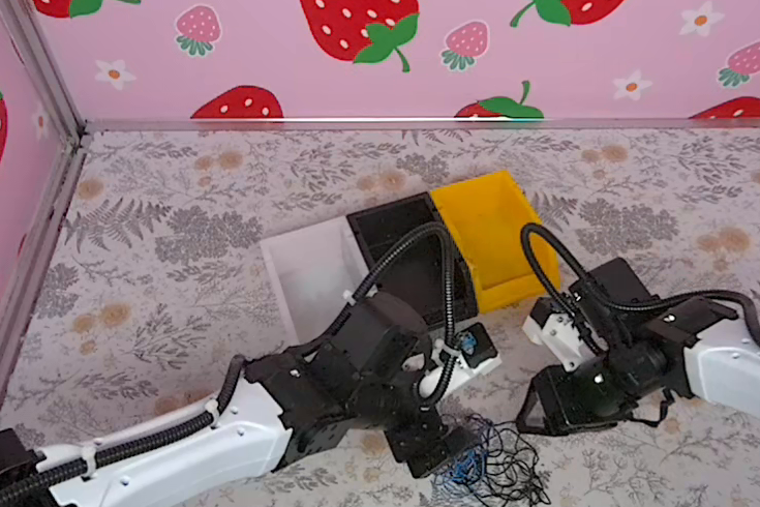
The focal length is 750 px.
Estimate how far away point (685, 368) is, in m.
0.626
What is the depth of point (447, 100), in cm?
124.4
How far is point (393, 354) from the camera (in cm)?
65.0
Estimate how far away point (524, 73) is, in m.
1.204
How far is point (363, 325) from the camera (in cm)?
63.8
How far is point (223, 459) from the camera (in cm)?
53.0
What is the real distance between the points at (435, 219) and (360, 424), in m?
0.392
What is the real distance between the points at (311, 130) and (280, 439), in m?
0.729
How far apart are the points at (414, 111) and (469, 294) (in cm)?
39.7
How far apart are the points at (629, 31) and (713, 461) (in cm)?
61.8
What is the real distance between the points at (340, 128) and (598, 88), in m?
0.425
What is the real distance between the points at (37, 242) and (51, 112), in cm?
21.4
